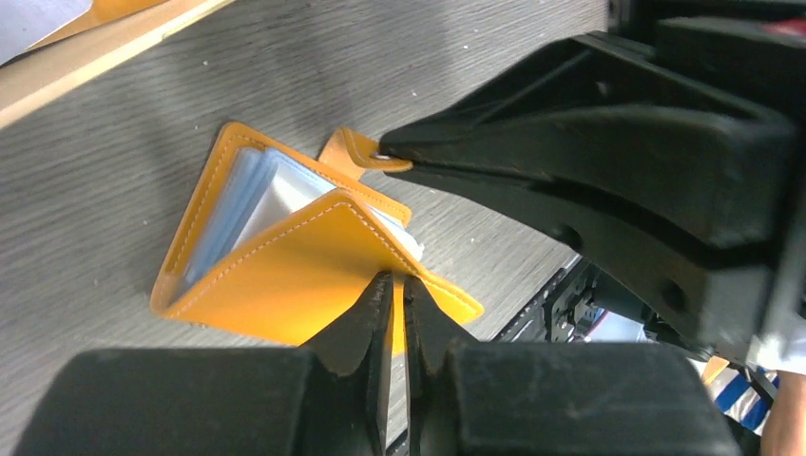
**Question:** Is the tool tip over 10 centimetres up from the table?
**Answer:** No

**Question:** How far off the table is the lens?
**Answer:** 14.9 centimetres

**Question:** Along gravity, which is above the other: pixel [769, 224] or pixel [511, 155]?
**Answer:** Pixel [769, 224]

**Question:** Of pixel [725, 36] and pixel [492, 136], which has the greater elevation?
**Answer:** Pixel [725, 36]

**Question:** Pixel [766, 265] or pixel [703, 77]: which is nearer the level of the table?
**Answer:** Pixel [703, 77]

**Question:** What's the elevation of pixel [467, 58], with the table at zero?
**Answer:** 0.0 centimetres

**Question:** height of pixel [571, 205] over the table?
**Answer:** 10.5 centimetres

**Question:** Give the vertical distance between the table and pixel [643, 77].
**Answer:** 11.3 centimetres

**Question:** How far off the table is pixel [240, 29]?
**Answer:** 0.0 centimetres

